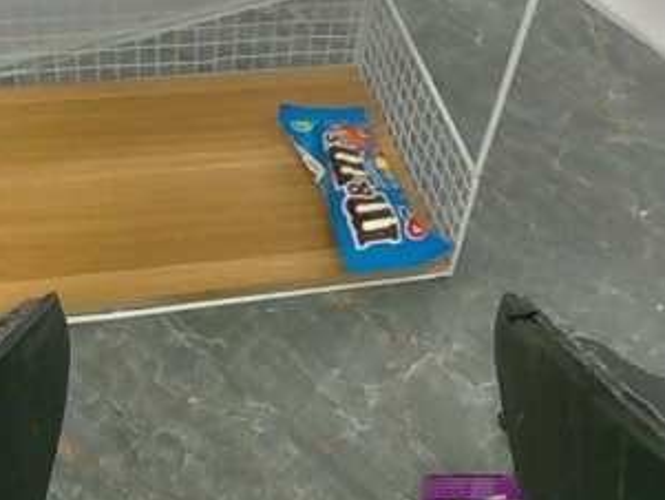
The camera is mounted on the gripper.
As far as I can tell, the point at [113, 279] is 50.7 centimetres from the camera.
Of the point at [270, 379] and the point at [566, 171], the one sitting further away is the point at [566, 171].
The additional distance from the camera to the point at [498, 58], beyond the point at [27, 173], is 16.3 centimetres.
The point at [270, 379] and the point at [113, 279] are 10.0 centimetres apart.
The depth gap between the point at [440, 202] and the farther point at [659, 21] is 21.4 centimetres.
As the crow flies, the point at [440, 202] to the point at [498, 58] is 21.1 centimetres.
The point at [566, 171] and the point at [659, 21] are 21.0 centimetres apart.
